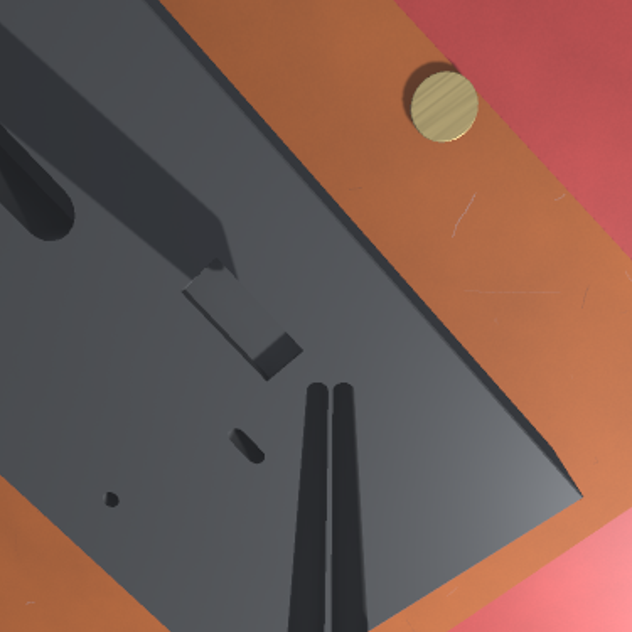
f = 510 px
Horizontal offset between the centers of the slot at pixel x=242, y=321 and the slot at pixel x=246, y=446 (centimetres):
3.9
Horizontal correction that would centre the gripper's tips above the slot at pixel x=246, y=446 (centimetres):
3.6
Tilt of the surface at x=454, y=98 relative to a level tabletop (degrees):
0
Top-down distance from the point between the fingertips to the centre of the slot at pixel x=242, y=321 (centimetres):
3.0
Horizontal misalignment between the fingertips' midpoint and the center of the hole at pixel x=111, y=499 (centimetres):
8.5
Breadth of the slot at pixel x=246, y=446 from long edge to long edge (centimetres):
0.5
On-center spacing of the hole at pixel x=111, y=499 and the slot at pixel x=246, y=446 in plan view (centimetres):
5.0
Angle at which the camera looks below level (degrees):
73
